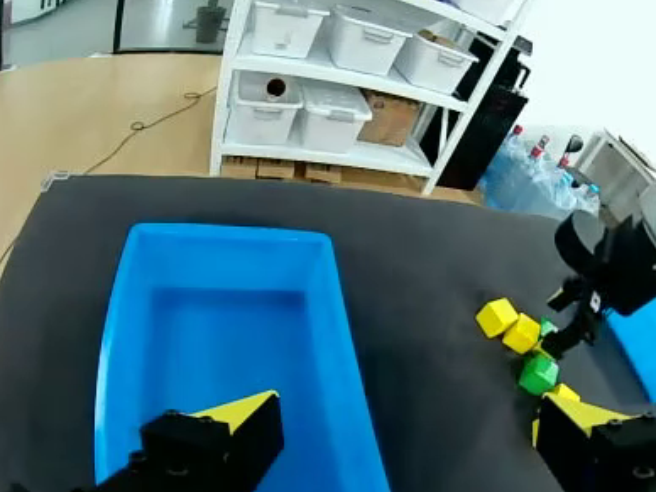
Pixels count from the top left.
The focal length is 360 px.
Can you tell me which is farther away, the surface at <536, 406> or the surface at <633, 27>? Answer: surface at <633, 27>
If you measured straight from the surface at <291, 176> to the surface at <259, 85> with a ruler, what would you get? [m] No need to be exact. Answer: 0.4
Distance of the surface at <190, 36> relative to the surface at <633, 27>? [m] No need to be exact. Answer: 3.4
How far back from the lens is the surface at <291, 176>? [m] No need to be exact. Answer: 1.6
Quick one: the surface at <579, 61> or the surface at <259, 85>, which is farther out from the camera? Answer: surface at <579, 61>
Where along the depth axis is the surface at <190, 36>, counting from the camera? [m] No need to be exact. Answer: 2.3
